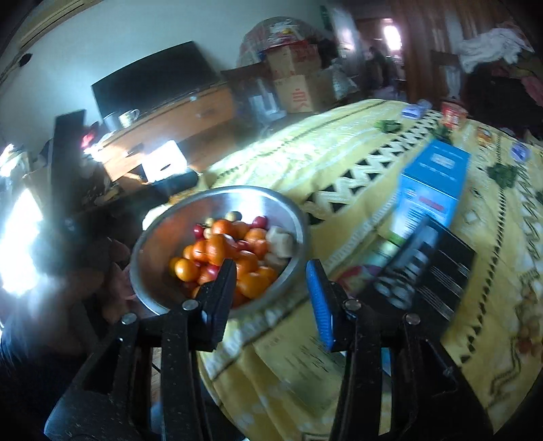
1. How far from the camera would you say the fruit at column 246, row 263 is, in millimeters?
About 274 millimeters.
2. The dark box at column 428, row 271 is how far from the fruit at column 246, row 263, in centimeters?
My estimate is 22.0 centimeters.
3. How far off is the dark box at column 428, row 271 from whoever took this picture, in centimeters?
The camera is 15.3 centimeters from the dark box at column 428, row 271.
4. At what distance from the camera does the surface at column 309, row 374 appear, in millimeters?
167 millimeters from the camera.
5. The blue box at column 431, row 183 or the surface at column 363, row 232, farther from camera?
The farther one is the surface at column 363, row 232.
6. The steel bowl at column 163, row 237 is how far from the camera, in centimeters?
I'd say 36.1 centimeters.
